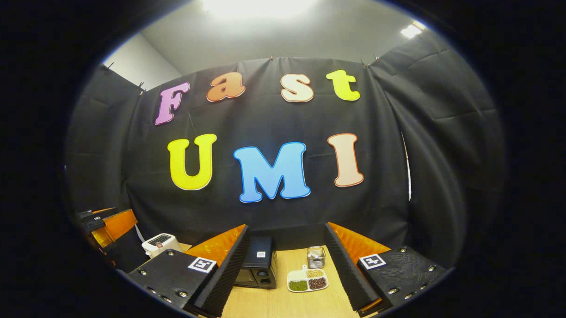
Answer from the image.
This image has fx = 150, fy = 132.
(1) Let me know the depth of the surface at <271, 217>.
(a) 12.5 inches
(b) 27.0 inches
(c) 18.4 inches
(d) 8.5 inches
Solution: (b) 27.0 inches
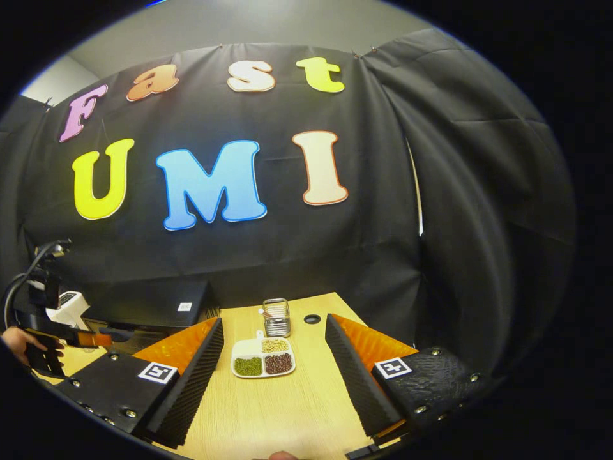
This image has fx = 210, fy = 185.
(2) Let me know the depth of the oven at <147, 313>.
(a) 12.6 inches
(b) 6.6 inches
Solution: (a) 12.6 inches
